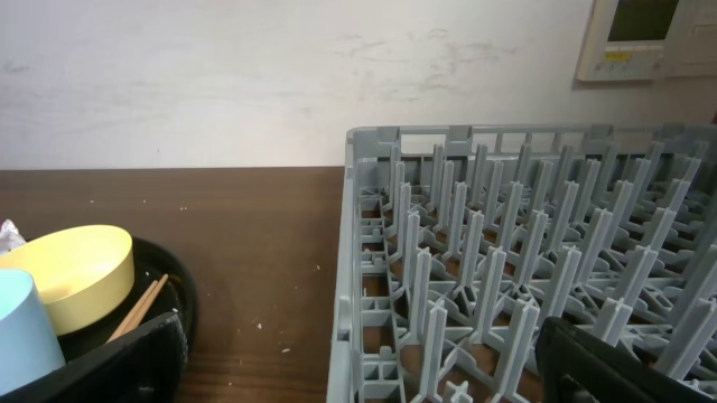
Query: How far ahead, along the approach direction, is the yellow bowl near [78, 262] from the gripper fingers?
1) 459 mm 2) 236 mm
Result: 2)
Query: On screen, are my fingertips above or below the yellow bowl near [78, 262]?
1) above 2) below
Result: 2)
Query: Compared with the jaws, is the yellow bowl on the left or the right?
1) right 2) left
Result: 2)
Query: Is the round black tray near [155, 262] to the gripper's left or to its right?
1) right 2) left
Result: 2)
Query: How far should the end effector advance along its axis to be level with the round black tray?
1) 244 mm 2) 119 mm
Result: 1)
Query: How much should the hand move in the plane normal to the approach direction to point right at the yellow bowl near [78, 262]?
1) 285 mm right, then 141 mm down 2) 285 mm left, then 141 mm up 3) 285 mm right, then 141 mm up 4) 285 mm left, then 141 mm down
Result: 4)
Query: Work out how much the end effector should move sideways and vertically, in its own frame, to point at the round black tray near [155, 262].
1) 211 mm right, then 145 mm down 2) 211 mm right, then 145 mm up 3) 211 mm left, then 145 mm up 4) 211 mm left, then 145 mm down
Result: 4)
